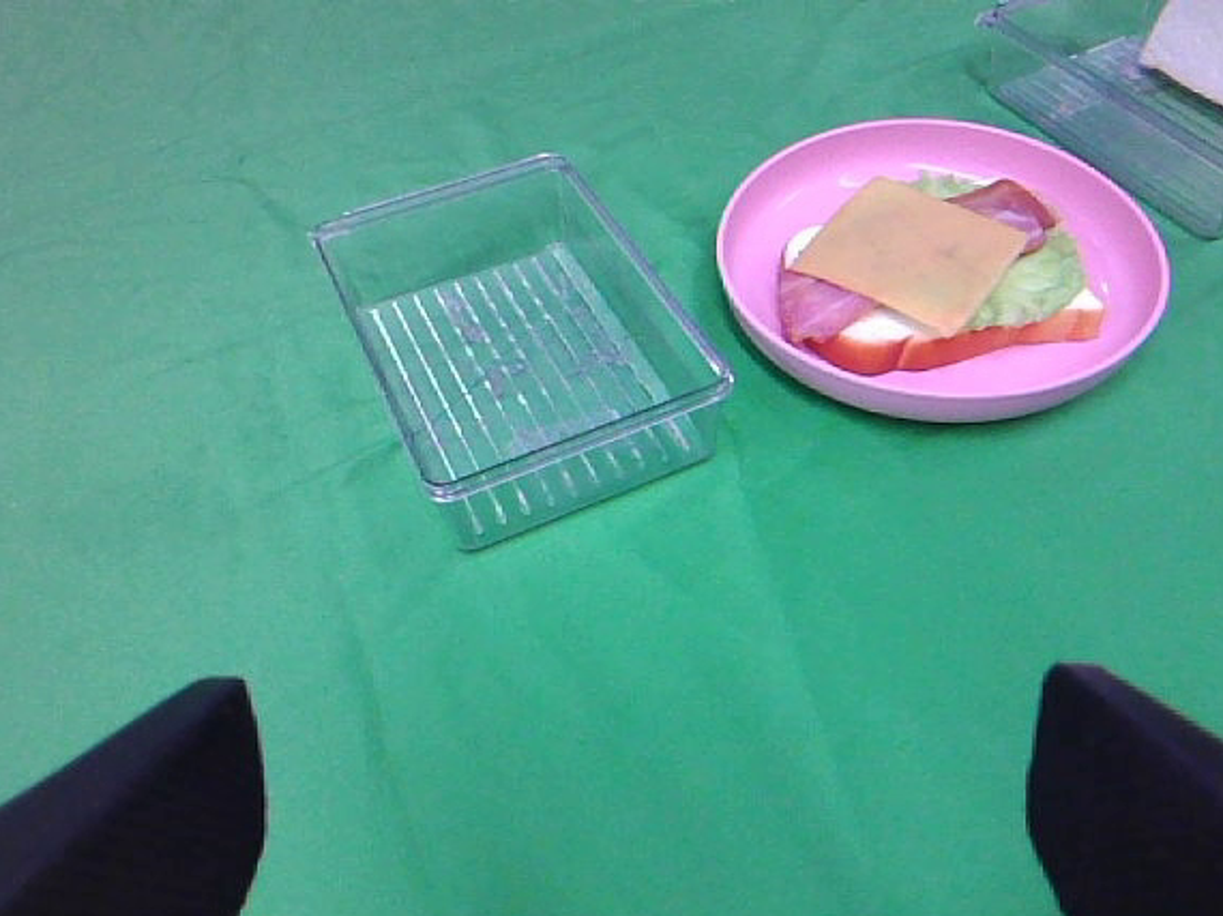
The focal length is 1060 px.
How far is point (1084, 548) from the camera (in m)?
0.431
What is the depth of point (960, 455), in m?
0.464
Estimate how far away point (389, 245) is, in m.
0.530
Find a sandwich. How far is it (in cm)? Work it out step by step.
Location: (936, 269)
Opposite edges: (780, 285), (1077, 257)
Apparent span = sqrt((1077 - 780)^2 + (285 - 257)^2) = 298 px
Real span: about 14.3 cm
Distance = focal length * real span / apparent span = 1060 * 14.3 / 298 = 50.9 cm
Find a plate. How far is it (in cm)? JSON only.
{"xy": [799, 187], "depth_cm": 56.9}
